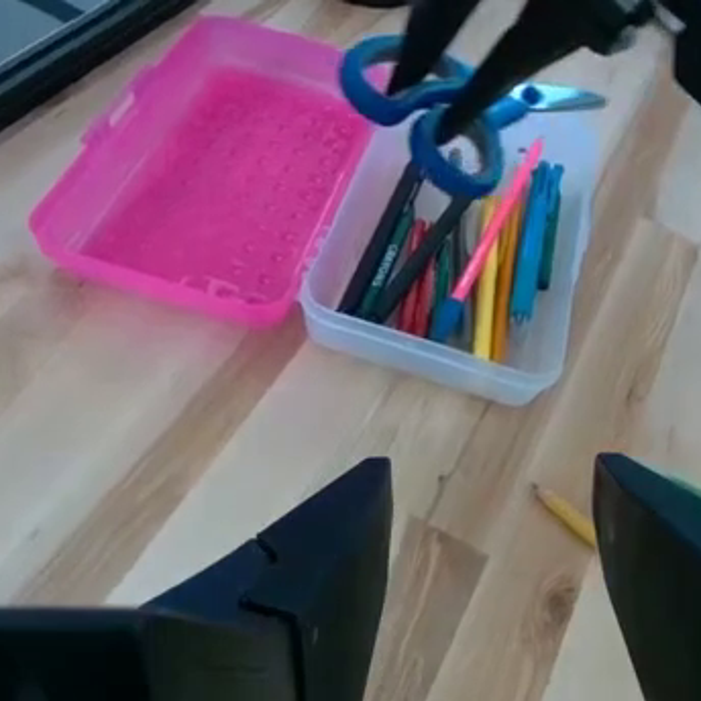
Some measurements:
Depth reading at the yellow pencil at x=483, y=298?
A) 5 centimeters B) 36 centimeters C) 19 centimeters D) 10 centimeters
B) 36 centimeters
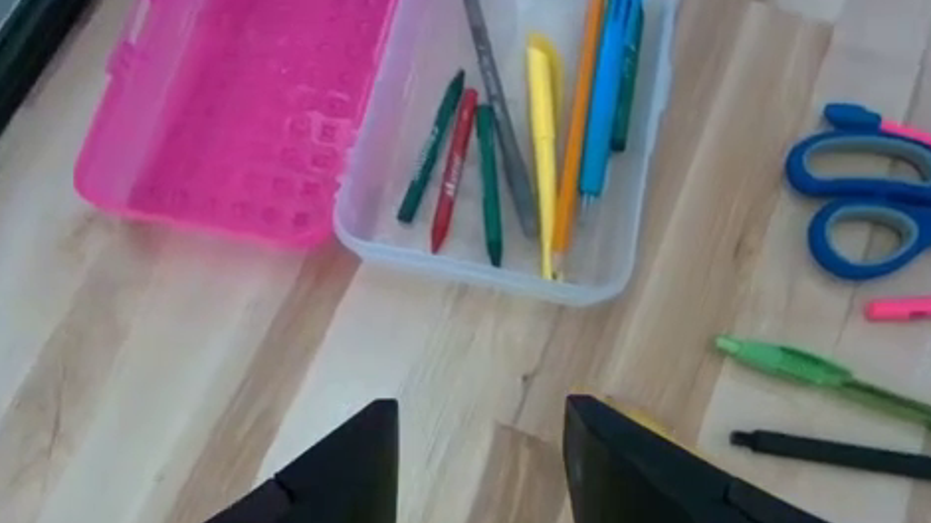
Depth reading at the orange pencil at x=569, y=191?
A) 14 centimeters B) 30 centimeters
B) 30 centimeters
